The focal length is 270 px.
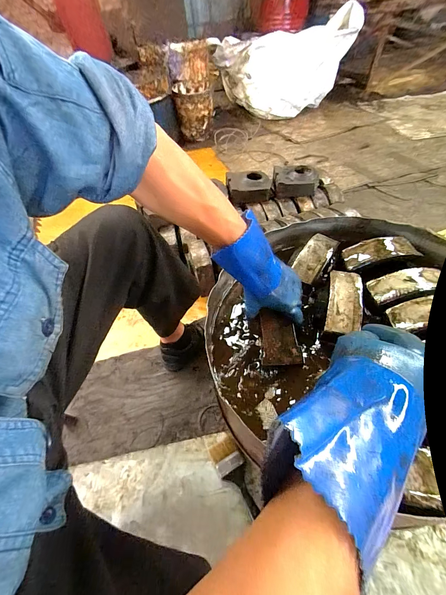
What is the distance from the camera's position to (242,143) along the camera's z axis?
6.883 ft

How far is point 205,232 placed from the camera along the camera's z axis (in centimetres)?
38.5

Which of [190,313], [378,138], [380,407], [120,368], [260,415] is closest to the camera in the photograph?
[380,407]

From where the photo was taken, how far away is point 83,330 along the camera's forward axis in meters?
0.499

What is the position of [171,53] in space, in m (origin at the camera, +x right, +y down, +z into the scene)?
(-0.419, -1.977, 2.167)

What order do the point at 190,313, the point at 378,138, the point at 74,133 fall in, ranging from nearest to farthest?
the point at 74,133 < the point at 190,313 < the point at 378,138

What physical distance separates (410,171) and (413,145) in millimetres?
465

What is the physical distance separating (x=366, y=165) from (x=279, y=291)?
1.766m

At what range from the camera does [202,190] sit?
0.356 m

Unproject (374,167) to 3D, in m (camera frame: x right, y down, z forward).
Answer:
(0.983, -0.843, 1.733)

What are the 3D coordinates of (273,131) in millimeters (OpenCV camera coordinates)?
(453, -1472, 2375)

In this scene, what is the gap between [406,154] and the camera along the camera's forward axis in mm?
1863

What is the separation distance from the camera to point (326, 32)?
2.043 meters

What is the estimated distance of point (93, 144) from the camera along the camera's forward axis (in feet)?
0.811

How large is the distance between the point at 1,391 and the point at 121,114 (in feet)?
0.874

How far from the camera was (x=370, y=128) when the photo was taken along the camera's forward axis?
2.175 m

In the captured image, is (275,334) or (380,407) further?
(275,334)

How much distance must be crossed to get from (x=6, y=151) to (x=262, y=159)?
2.022m

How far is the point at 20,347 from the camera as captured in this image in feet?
0.717

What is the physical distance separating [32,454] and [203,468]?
1.892 feet

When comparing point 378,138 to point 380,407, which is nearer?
point 380,407

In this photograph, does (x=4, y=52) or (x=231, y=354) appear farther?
(x=231, y=354)

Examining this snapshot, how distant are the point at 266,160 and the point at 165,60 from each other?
4.073ft
